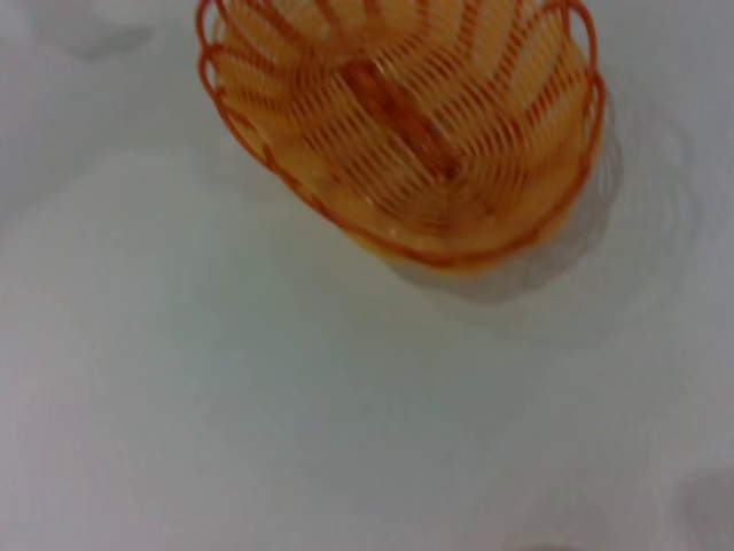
(1) How much distance separates the camera from the surface at (392, 64)? (Unit: centimeters) Leave out the unit.
Solution: 31.0
(2) Depth reading at the surface at (517, 108)? (Unit: centimeters) Leave out the unit.
Solution: 28.4
(3) How far does the camera sit from the surface at (122, 279)? (Unit: centimeters) Leave out the unit.
Solution: 31.9
(4) I'd like the distance from the camera to the surface at (475, 279). (Unit: centimeters) Leave out the unit.
Solution: 28.9
